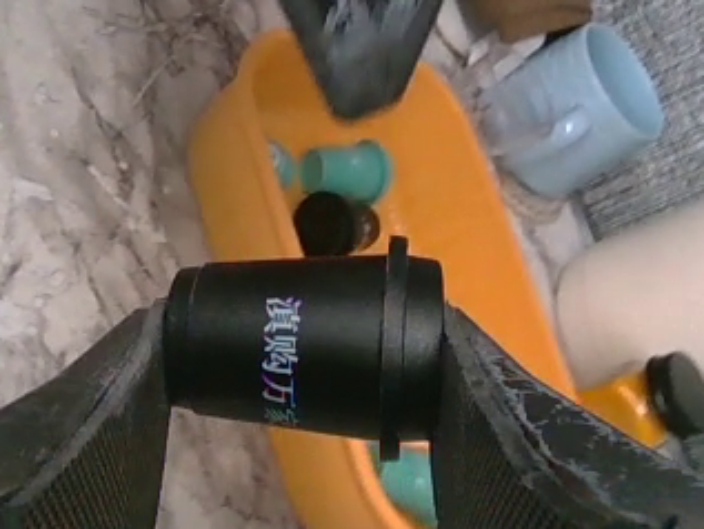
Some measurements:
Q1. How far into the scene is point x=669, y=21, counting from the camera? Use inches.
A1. Approximately 27.0 in

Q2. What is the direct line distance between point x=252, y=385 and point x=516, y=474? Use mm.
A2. Approximately 63 mm

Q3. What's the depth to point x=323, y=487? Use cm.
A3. Approximately 35.5 cm

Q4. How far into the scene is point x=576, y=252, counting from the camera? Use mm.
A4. Approximately 650 mm

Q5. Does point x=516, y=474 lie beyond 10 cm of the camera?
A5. No

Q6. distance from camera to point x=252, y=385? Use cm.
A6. Approximately 13.8 cm

